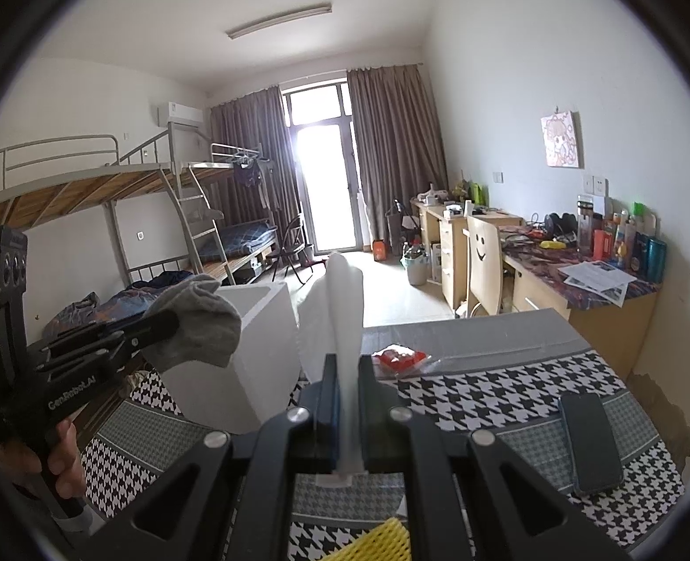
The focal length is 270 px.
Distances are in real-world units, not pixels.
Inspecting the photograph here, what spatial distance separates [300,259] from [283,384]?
10.506 feet

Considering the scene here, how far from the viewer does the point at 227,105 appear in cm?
323.0

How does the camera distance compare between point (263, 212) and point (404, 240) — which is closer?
point (404, 240)

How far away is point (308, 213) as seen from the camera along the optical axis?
3.85 metres

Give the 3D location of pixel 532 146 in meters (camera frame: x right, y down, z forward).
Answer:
(1.159, -0.857, 1.231)

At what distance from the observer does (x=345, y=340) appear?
0.376 feet

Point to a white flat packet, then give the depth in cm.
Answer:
[343,310], 12.4 cm

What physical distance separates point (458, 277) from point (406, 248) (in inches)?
45.41

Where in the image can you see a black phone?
(589, 442)

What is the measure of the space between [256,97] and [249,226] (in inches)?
78.85

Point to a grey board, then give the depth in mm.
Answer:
(470, 336), 462 mm

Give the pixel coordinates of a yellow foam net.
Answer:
(374,544)

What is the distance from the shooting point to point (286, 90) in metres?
3.18

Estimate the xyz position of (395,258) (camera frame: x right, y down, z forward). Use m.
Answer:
(0.655, -0.293, 3.462)

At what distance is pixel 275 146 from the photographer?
3421mm

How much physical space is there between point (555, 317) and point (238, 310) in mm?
635

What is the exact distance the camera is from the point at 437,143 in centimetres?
320.2

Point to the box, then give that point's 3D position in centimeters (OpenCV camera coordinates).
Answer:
(255, 354), at (-10.6, 8.6, 29.7)

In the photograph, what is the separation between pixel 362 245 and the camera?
3989 mm

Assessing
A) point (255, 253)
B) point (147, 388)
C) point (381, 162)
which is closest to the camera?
point (147, 388)

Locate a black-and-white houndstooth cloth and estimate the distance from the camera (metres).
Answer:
(479, 398), 0.320 metres

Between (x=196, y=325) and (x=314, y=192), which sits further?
(x=314, y=192)

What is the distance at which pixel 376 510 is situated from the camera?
20.0 cm
